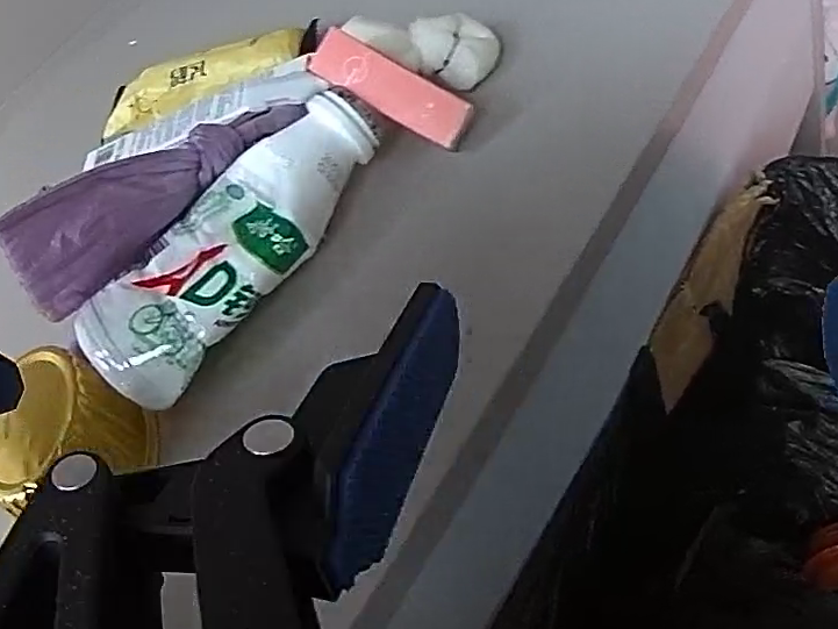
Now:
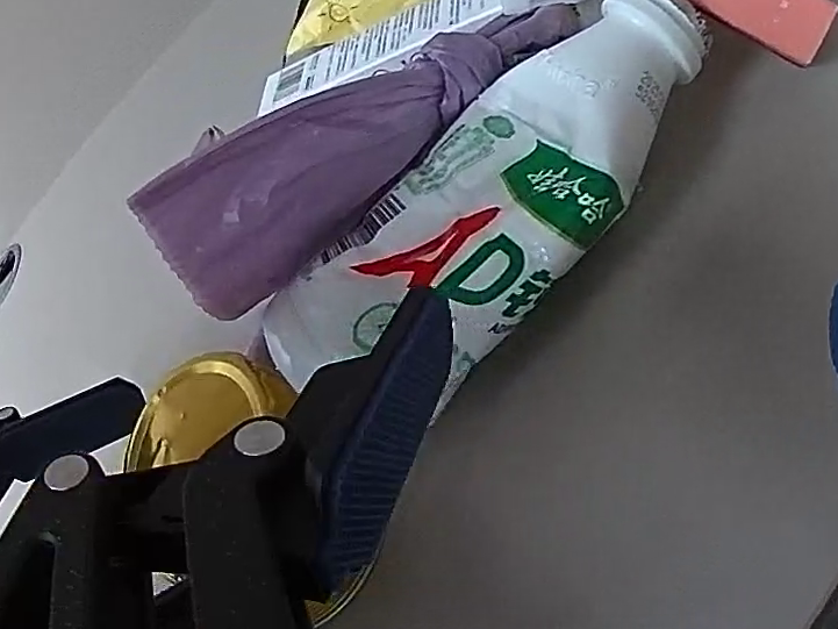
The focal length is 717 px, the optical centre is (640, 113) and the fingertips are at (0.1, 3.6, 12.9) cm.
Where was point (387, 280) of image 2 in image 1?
[153, 291]
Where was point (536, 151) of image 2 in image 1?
[255, 208]
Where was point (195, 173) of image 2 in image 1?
[34, 211]
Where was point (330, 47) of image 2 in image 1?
[134, 132]
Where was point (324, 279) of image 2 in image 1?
[114, 290]
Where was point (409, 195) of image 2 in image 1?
[173, 236]
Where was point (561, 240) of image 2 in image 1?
[263, 266]
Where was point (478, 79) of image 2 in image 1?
[224, 158]
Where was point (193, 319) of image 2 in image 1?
[32, 318]
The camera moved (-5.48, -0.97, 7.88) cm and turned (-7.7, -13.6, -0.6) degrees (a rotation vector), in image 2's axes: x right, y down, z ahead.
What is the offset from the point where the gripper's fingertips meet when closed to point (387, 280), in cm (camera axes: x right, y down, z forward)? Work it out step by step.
Same point in image 1: (153, 291)
Lens distortion: too large to triangulate
Estimated depth ≈ 15.8 cm
Right of the camera ≈ -6.0 cm
Down from the camera ≈ 3.9 cm
Offset = (right, down, depth) − fingertips = (-6.0, 3.9, 15.8) − (0.1, 3.6, 12.9) = (-6.1, 0.3, 2.9) cm
Would closing now pinch that exact spot? no
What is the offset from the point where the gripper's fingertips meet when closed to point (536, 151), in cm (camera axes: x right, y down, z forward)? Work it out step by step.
Same point in image 1: (255, 208)
Lens distortion: too large to triangulate
Estimated depth ≈ 18.2 cm
Right of the camera = (x − centre x) × depth / focal length = (536 − 640) × 18.2 / 717 = -2.6 cm
Down from the camera = (y − centre y) × depth / focal length = (151 − 113) × 18.2 / 717 = 1.0 cm
Offset = (right, down, depth) − fingertips = (-2.6, 1.0, 18.2) − (0.1, 3.6, 12.9) = (-2.7, -2.6, 5.3) cm
Would closing now pinch that exact spot? no
